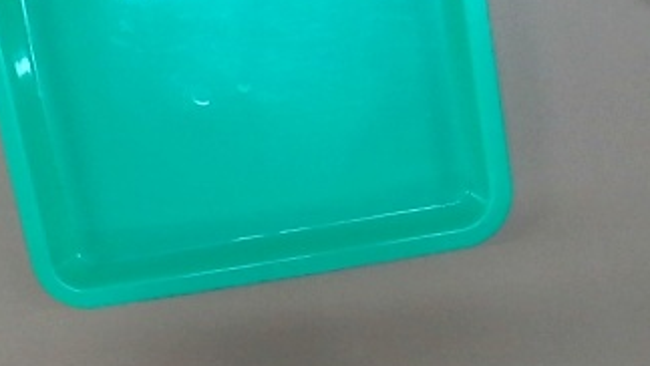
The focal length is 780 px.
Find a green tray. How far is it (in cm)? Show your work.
Position in the image: (242, 65)
Edges: (0, 126), (490, 35)
Size in the image = √((490 - 0)² + (126 - 35)²) = 498 px
Real size ≈ 33.1 cm
Distance from the camera = focal length × real size / size in the image = 780 × 33.1 / 498 = 51.8 cm
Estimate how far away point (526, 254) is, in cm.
56.2
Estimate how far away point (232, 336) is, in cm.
58.2
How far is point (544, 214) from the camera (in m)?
0.556
